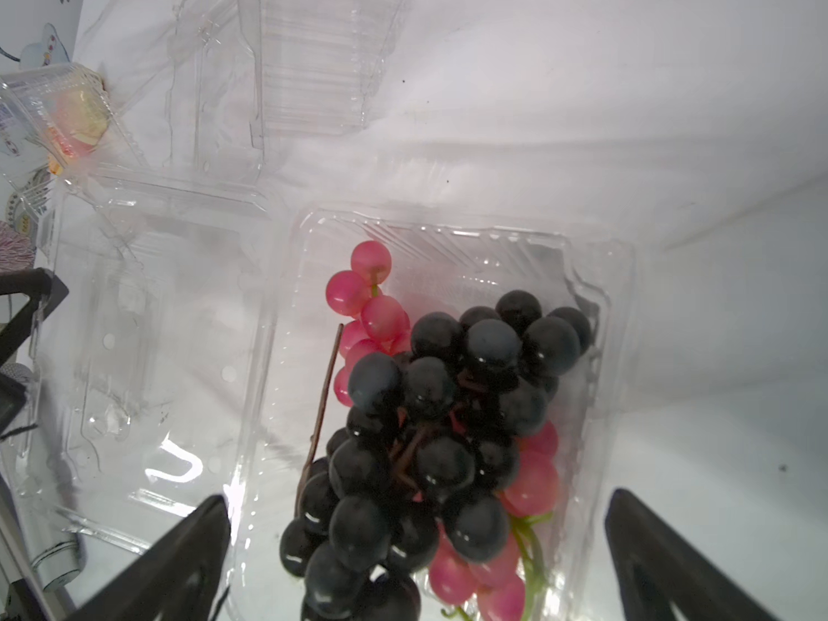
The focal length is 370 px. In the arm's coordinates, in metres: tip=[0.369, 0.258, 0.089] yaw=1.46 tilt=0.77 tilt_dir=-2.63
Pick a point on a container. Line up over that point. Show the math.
Container: at (459, 263)
Going straight down, the gripper lands at: (504, 461)
Offset right in the picture ~ -0.018 m
Offset up in the picture ~ 0.083 m
Picture right, in the arm's axes = (cos(yaw), sin(yaw)) = (cos(1.46), sin(1.46)) = (0.111, 0.994)
Picture up, in the arm's axes = (-sin(yaw), cos(yaw)) = (-0.994, 0.111)
Move = offset right * picture right + offset up * picture up = -0.018 * (0.111, 0.994) + 0.083 * (-0.994, 0.111) = (-0.085, -0.009) m
Target = tip + move = (0.369, 0.258) + (-0.085, -0.009) = (0.284, 0.249) m
Distance to move = sqrt((-0.085)**2 + (-0.009)**2) = 0.085 m
Lined up already (within 0.02 m)? 0.085 >= 0.02, so no
